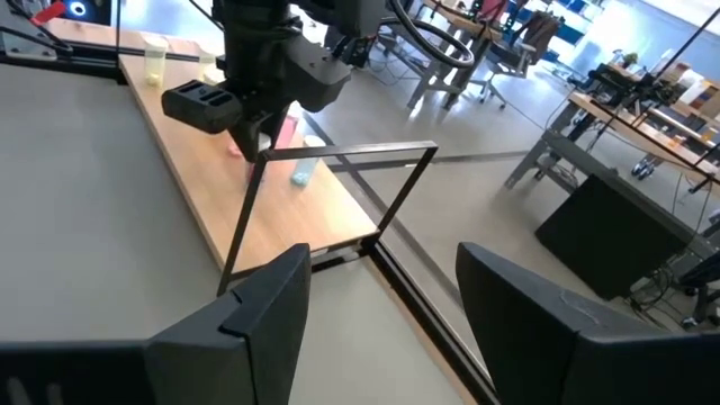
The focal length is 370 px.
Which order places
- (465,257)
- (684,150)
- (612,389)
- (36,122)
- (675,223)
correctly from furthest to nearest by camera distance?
(684,150), (675,223), (36,122), (465,257), (612,389)

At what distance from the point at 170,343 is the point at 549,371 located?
62 mm

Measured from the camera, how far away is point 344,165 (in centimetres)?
223.4

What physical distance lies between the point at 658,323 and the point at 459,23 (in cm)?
256.6

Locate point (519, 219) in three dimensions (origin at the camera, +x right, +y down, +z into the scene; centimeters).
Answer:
(113.7, 13.8, 258.9)

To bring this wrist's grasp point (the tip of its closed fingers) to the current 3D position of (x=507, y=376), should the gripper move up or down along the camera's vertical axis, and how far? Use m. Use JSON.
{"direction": "down", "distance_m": 0.020}

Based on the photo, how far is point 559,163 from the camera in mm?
2873

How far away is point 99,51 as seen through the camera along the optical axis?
557 millimetres

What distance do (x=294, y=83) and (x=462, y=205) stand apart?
88.61 inches

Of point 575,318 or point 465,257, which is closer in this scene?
point 575,318

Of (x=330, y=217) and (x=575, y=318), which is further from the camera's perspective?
(x=330, y=217)

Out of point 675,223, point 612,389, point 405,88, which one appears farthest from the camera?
point 405,88

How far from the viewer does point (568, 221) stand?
2.303m

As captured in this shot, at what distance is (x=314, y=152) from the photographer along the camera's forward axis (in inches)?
10.92

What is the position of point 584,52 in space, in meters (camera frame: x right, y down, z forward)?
(2.605, -1.705, 4.186)

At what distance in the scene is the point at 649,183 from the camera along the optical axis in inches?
151.58

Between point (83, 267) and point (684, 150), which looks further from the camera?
point (684, 150)

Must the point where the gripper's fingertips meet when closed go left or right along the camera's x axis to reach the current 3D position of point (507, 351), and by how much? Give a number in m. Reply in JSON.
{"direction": "right", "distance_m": 0.022}

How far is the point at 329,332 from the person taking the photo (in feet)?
1.233

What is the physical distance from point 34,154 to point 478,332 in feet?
1.595

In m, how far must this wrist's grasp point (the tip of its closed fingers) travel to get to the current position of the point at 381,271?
0.366

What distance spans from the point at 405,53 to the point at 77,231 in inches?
140.68

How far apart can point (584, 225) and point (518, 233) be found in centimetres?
38.6

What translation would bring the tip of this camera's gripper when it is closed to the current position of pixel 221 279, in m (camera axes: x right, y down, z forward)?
(-0.137, 0.055, 0.229)

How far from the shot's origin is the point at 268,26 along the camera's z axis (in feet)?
0.965

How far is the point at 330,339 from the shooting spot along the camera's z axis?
0.371m

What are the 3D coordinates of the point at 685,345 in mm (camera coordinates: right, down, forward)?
(36, 16, 40)
